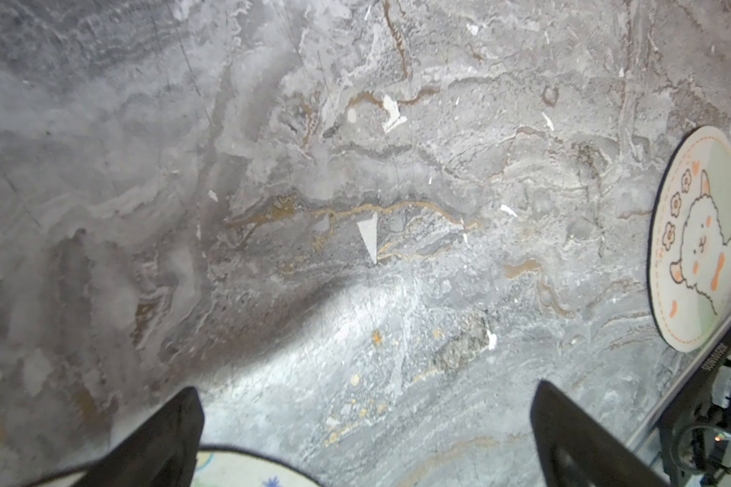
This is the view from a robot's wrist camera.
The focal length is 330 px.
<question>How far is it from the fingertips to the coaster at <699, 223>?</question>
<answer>Roughly 33.9 centimetres.</answer>
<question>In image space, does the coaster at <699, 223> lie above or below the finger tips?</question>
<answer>Above.</answer>
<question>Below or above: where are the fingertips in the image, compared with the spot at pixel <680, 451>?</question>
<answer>Above.</answer>
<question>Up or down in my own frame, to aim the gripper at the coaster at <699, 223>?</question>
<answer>Down.</answer>
